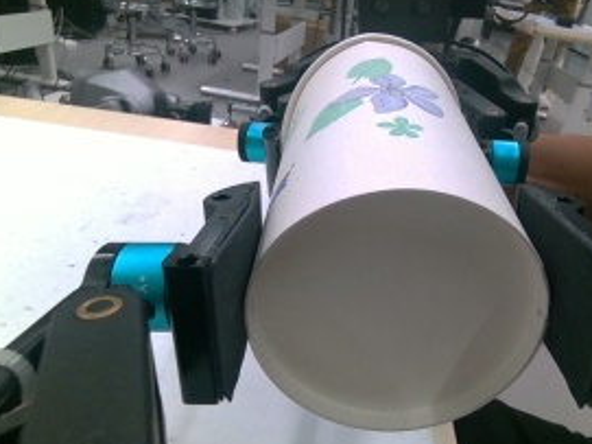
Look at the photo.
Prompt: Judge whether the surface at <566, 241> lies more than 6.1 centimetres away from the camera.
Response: yes

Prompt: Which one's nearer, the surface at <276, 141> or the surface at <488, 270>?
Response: the surface at <488, 270>

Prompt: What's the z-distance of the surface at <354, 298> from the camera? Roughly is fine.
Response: 8 centimetres

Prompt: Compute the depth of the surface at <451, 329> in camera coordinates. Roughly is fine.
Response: 9 centimetres

